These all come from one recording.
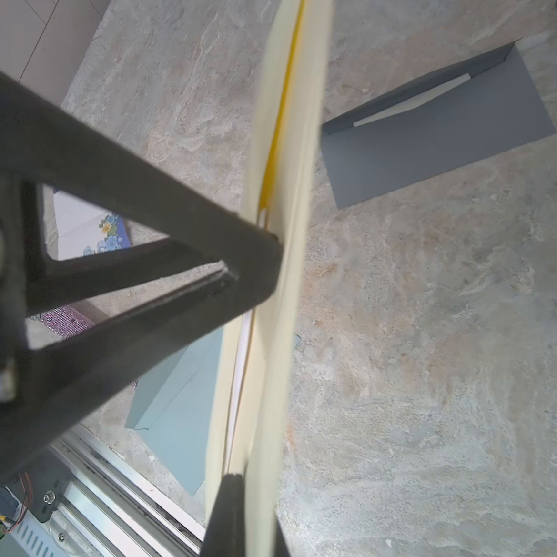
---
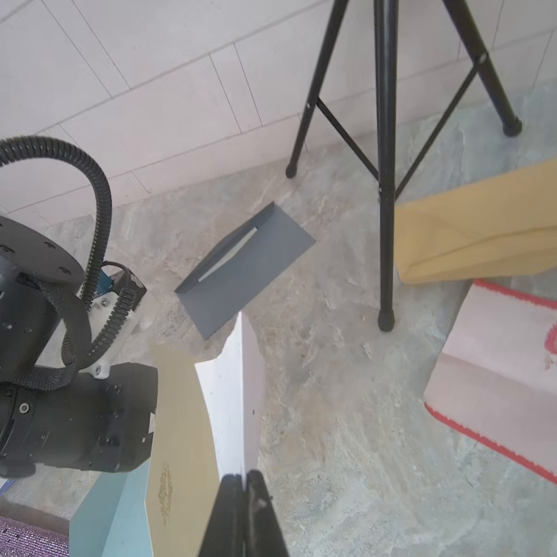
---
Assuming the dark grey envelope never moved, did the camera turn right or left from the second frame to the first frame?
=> left
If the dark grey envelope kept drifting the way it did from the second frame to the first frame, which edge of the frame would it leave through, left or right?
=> right
